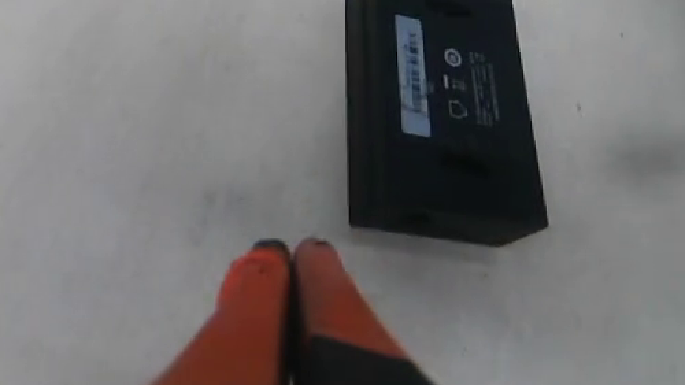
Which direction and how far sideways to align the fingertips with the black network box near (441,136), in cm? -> 4.2 centimeters to the right
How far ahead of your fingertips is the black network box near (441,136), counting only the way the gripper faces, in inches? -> about 3.0 inches
